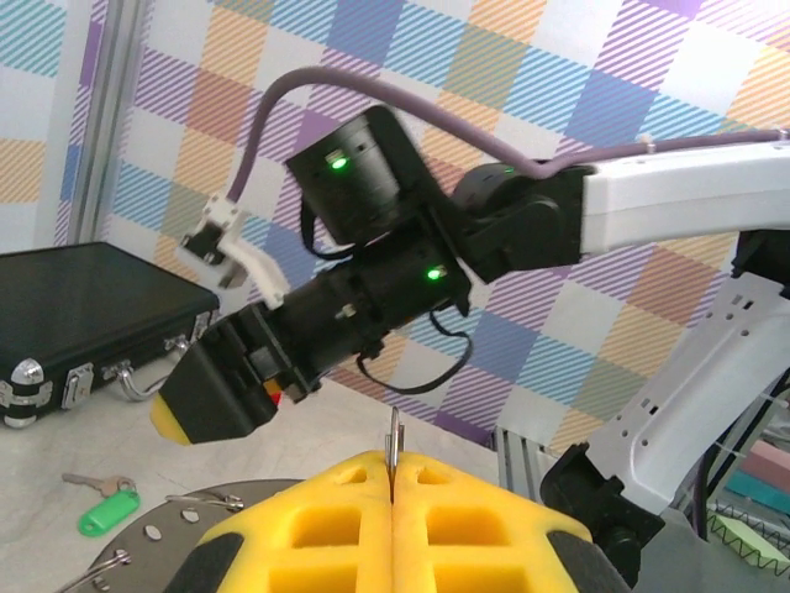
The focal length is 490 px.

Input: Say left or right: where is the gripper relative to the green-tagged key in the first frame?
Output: right
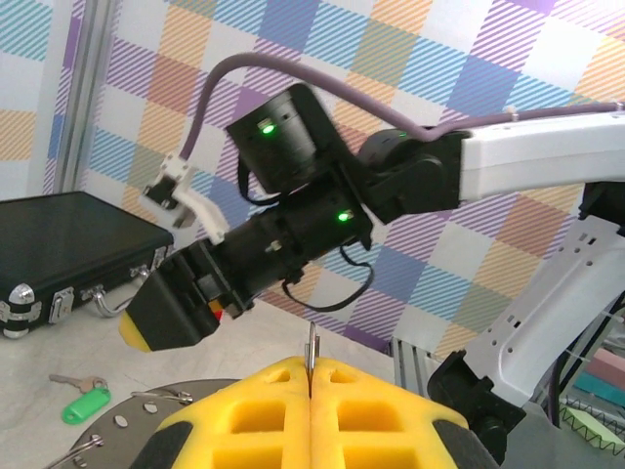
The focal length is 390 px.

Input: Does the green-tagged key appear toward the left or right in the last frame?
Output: left
